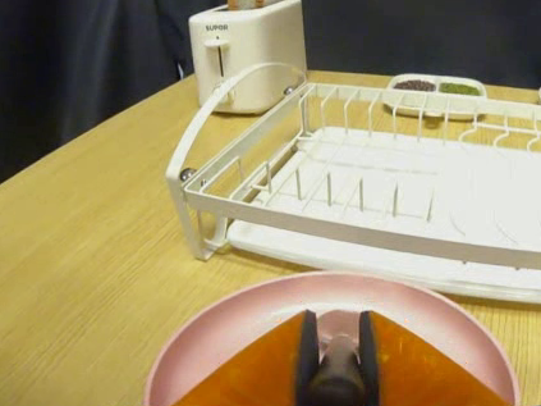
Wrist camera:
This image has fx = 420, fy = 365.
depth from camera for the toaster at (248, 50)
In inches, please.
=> 19.5 inches
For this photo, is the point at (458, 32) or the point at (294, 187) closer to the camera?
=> the point at (294, 187)
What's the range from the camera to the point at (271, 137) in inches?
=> 18.5 inches
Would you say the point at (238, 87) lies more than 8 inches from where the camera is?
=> yes
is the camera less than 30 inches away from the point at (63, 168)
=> yes
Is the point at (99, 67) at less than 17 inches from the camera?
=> no
